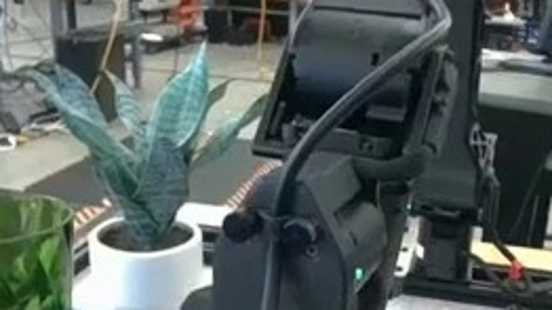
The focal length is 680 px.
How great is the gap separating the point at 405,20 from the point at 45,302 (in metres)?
0.26

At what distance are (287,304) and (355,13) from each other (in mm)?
139

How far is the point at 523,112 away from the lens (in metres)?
0.97

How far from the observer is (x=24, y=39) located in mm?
4698

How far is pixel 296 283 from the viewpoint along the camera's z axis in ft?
0.86

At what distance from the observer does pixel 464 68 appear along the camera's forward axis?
0.56m

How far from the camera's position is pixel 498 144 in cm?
100.2

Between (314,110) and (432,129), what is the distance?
0.06 metres

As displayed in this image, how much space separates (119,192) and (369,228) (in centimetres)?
35.8

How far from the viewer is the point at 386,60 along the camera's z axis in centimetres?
29.8

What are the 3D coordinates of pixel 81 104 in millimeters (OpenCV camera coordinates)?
(-162, -40, 611)

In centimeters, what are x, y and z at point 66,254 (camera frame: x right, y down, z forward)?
(-12.4, 6.0, 42.0)

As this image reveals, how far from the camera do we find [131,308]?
59.4cm

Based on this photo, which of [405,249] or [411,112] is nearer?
[411,112]

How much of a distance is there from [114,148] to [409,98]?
34.0cm

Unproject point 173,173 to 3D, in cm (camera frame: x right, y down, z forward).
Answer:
(-8.5, 1.8, 59.7)

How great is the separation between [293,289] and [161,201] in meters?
0.35

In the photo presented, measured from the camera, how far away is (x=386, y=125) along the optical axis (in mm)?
302

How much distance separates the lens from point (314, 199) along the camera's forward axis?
0.843 feet
